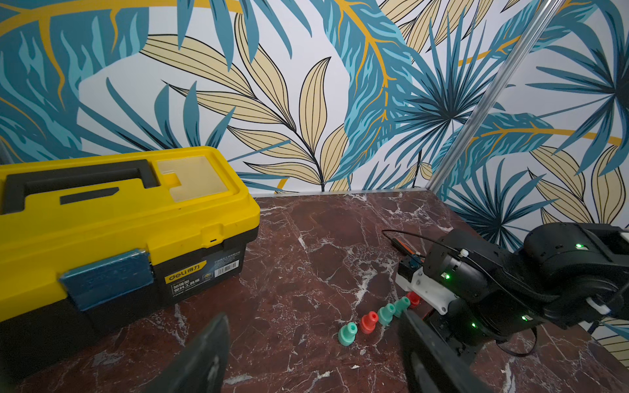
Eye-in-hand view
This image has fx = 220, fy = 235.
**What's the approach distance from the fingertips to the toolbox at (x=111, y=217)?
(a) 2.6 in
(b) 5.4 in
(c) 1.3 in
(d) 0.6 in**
b

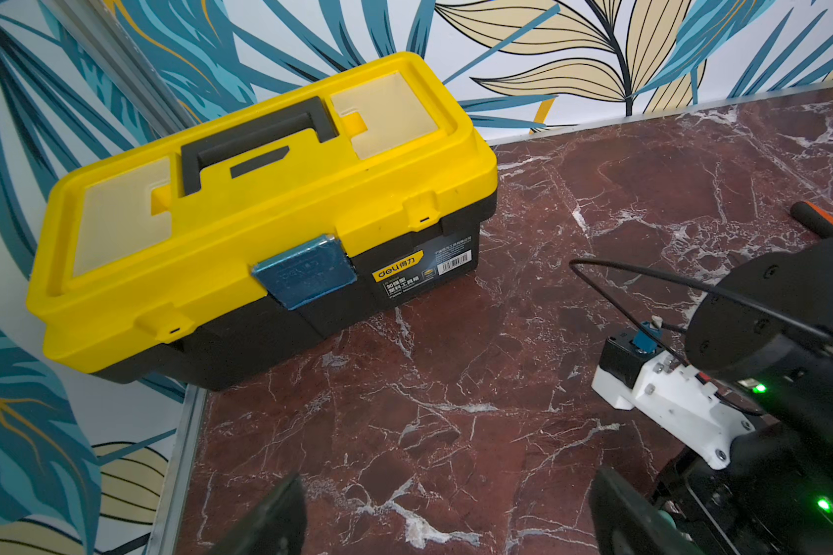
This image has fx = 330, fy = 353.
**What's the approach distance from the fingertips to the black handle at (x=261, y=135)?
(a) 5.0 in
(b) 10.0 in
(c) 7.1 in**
b

